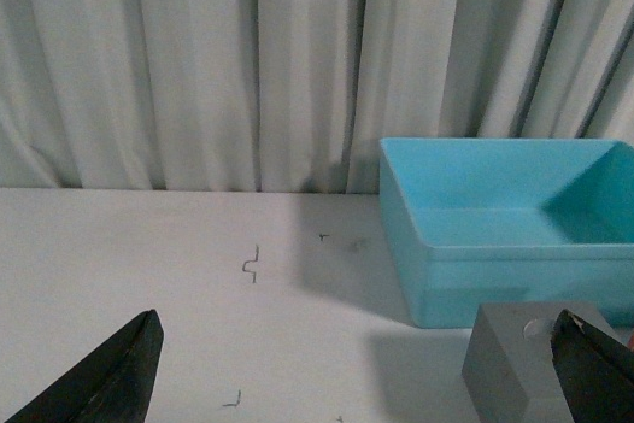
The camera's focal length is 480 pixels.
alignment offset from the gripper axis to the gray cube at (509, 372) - 12.9 centimetres to the right / 18.3 centimetres down
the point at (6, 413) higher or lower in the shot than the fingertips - lower
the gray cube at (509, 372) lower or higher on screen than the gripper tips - lower
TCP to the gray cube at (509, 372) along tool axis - 14.7 centimetres
